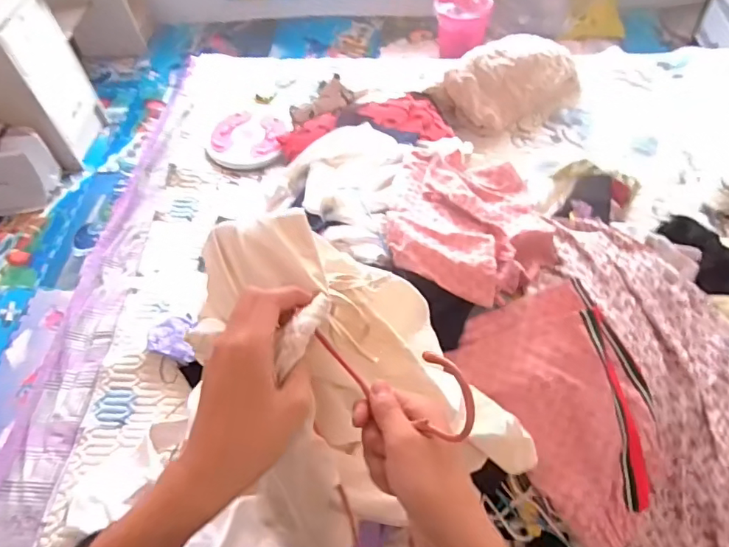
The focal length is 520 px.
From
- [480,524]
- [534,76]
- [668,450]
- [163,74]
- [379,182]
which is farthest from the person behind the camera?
[163,74]

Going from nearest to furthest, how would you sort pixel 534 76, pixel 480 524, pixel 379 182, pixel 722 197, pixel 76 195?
pixel 480 524, pixel 379 182, pixel 722 197, pixel 534 76, pixel 76 195

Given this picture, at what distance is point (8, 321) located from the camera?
1.729 meters

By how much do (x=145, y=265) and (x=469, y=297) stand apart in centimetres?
83.4

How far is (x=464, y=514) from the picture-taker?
0.331 meters

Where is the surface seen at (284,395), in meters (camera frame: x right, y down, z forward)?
(-0.052, 0.079, 0.337)

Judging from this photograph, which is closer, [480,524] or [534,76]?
[480,524]

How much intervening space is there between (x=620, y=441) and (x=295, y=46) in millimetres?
2377

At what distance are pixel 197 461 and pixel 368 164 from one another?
37.59 inches

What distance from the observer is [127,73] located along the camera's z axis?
2.421 m

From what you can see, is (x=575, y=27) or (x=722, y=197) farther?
(x=575, y=27)

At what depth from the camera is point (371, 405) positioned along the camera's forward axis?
0.383 metres

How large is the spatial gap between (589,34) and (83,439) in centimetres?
257.8

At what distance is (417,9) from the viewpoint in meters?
2.585

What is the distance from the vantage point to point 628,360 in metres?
0.915

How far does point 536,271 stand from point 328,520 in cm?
70.8

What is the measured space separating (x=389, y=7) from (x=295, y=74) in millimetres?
1207

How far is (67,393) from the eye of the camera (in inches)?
44.14

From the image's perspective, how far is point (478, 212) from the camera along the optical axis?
3.574ft

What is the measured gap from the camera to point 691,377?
968mm

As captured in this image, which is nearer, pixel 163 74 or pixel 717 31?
pixel 717 31

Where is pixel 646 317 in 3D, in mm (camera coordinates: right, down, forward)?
(548, 85, 1006)

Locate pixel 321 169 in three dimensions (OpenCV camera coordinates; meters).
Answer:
(-0.103, -0.248, 1.232)
